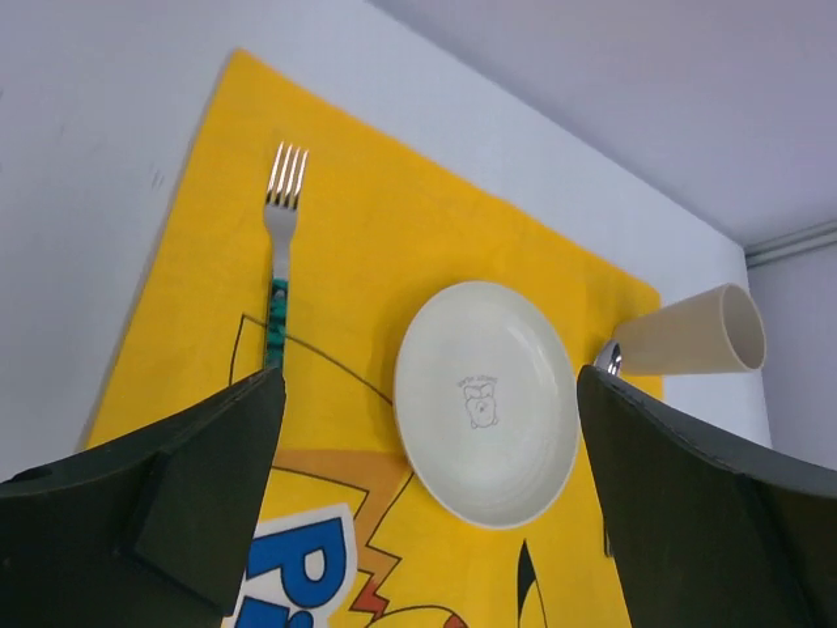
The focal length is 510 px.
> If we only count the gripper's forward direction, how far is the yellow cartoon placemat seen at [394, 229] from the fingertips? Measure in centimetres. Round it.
Around 25 centimetres
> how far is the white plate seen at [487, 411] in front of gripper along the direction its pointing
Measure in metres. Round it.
Around 0.14 metres
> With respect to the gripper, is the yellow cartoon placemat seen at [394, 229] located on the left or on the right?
Left
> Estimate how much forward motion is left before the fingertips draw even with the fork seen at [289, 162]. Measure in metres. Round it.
Around 0.25 metres
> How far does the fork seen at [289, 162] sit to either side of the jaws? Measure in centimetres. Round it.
Left by 11 centimetres
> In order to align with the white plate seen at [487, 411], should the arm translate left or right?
Right
